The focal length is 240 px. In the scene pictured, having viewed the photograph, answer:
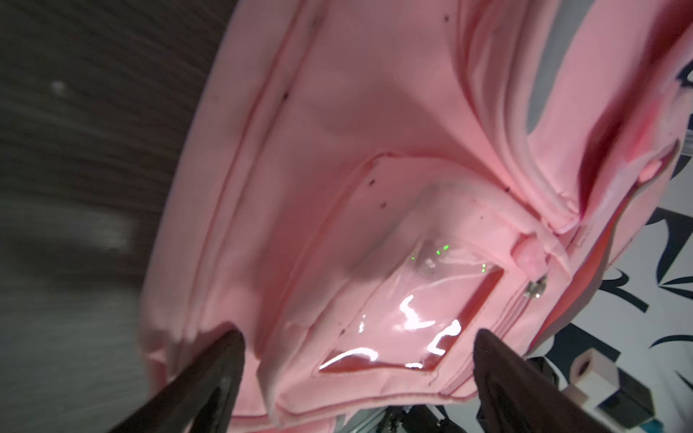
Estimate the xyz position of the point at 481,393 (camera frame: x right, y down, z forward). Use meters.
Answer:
(0.046, 0.063, 0.088)

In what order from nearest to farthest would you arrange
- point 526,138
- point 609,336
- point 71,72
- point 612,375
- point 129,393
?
point 71,72 < point 526,138 < point 129,393 < point 612,375 < point 609,336

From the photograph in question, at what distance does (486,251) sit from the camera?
4.65 inches

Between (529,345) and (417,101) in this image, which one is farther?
(529,345)

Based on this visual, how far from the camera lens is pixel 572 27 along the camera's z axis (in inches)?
2.74

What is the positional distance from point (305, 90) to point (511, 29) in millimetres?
60

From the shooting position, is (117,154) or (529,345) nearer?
(117,154)

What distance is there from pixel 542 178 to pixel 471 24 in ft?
0.226

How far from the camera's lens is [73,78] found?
2.50 inches

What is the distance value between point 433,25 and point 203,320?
113mm

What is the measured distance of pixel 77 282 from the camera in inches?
3.21

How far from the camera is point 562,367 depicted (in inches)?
24.09

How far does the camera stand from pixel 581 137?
0.354 ft

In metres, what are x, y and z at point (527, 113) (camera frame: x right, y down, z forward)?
(0.057, -0.029, 0.080)

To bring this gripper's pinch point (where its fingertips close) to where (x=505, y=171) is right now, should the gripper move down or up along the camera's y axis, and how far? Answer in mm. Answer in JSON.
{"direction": "up", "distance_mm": 65}

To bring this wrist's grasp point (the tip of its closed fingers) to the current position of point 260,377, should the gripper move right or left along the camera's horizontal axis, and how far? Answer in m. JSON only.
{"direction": "left", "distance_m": 0.037}

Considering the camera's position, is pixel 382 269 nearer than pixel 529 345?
Yes

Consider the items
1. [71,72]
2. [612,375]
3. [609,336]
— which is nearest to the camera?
[71,72]

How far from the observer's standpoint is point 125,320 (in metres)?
0.096

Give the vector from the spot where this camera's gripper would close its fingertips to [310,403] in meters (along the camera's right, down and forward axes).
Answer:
(-0.022, 0.043, 0.030)

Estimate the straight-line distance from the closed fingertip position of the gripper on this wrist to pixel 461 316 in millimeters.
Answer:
92

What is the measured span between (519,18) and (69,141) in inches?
5.09

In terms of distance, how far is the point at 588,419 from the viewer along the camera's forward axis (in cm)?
5.8

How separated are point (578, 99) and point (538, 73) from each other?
3.9 cm

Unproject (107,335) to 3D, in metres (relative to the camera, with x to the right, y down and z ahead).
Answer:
(-0.096, 0.046, 0.094)

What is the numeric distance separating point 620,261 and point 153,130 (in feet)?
2.940

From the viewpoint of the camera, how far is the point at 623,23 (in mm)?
89
